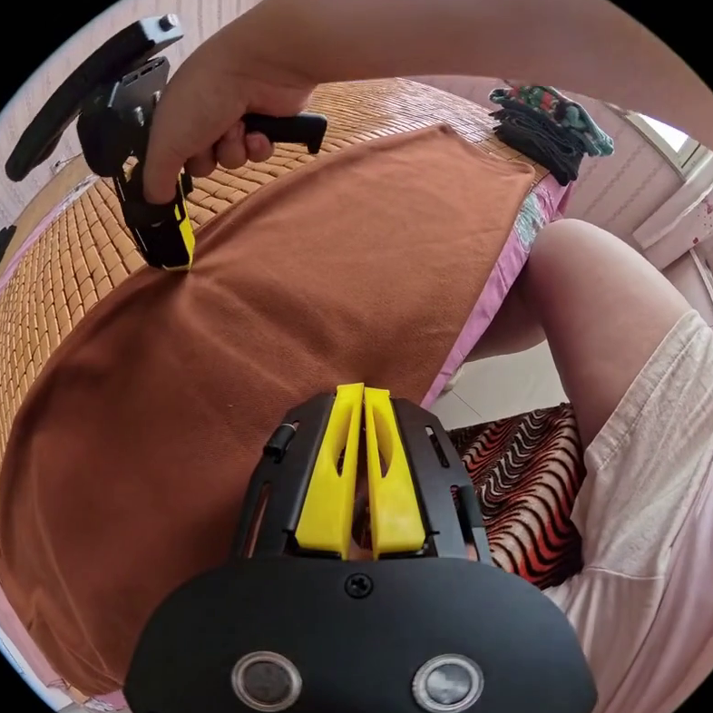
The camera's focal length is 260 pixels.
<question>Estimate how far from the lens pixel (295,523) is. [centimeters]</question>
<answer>I'd say 6.0 cm.</answer>
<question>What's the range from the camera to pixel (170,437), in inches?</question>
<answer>Roughly 5.2 in.</answer>
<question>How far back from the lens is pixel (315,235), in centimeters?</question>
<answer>About 19.8 cm from the camera.</answer>
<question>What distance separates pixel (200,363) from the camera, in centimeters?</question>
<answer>I'd say 15.0 cm.</answer>
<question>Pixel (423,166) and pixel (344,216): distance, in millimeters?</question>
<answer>Around 156 mm, point to point.</answer>
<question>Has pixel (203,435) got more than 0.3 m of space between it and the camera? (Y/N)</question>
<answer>N.</answer>
